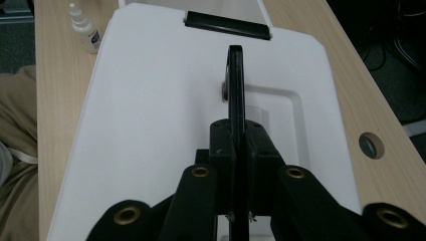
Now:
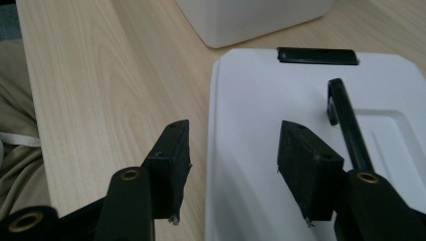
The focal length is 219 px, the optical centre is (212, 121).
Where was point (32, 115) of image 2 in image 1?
[33, 136]
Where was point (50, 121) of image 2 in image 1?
[45, 173]
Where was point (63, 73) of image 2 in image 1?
[58, 137]
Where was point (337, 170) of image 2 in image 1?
on the gripper
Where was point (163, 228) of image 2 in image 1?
out of view
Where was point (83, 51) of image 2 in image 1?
[74, 121]
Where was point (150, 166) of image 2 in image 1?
on the gripper
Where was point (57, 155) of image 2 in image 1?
[46, 198]
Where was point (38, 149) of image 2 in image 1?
[34, 163]
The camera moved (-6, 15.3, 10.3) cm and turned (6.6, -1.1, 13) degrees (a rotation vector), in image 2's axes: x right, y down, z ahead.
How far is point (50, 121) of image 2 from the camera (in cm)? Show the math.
Match in image 1: (45, 173)
Lens distortion: small
Without the rotation = (45, 173) rotated by (-6.6, 1.1, -13) degrees = (64, 237)
Shift in y = 237 - 121 = 116 px
Pixels from centre = 237 - 121 = 116 px
Depth = (focal length * move down - pixels from centre * move ahead) / shift = (219 * 15.3 - 116 * 10.3) / 116 = (3350.7 - 1194.8) / 116 = 2155.9 / 116 = 18.6 cm
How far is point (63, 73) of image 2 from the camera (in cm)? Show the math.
Match in image 1: (58, 137)
Lens distortion: small
Without the rotation = (58, 137) rotated by (-6.6, 1.1, -13) degrees = (71, 197)
Shift in y = 197 - 73 = 124 px
Pixels from centre = 197 - 121 = 76 px
Depth = (focal length * move down - pixels from centre * move ahead) / shift = (219 * 15.3 - 76 * 10.3) / 124 = (3350.7 - 782.8) / 124 = 2567.9 / 124 = 20.7 cm
